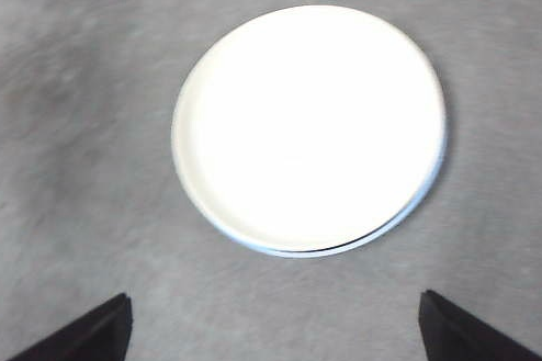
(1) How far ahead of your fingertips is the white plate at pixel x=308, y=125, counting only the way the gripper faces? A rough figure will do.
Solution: Moving straight along its axis, the tool tip reaches the level of the white plate after 295 millimeters.
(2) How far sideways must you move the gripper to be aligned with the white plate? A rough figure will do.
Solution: The arm's lateral step to align the jaws with the white plate is 27 millimeters right.
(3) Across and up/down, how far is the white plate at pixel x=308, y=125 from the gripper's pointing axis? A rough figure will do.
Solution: The sideways and vertical offset from the gripper's axis to the white plate at pixel x=308, y=125 is 27 millimeters right and 26 millimeters down.
